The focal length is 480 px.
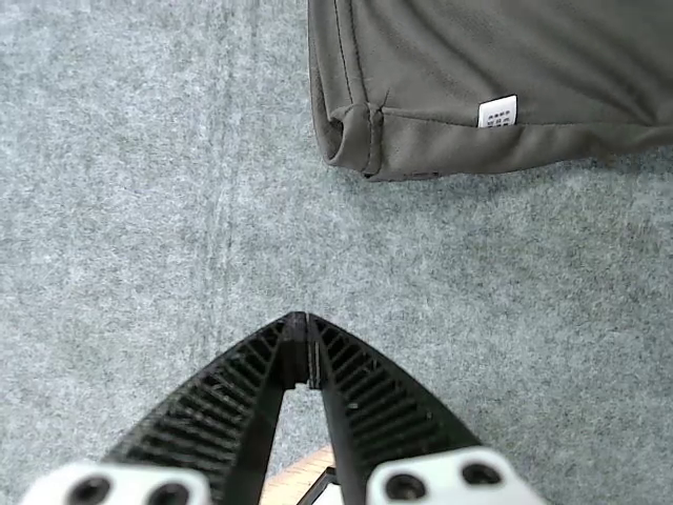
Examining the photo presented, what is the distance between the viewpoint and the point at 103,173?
9.17 inches

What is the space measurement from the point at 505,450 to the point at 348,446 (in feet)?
0.516

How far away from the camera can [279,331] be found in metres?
0.128

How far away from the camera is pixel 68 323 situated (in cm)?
23.6

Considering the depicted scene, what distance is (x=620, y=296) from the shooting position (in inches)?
8.12

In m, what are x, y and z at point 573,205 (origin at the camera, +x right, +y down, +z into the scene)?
(0.108, -0.018, 0.208)

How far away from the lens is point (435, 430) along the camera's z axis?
0.284 ft

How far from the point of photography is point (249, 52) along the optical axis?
22.3 cm

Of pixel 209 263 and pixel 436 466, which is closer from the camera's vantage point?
pixel 436 466

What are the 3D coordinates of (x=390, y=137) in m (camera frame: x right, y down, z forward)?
(0.029, -0.048, 0.206)

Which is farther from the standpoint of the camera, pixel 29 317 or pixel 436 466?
pixel 29 317

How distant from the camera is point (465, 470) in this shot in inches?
2.97

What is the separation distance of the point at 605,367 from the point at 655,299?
36mm

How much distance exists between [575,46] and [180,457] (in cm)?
21.8

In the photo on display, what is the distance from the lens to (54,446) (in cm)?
23.9

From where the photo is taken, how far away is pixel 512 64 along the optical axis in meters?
0.209

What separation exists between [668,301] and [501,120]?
0.105 metres

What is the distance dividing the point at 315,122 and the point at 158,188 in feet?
0.270

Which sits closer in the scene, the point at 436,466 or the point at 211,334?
the point at 436,466

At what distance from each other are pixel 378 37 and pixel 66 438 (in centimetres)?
24.5

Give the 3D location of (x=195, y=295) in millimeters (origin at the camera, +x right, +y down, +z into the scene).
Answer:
(-62, 22, 229)
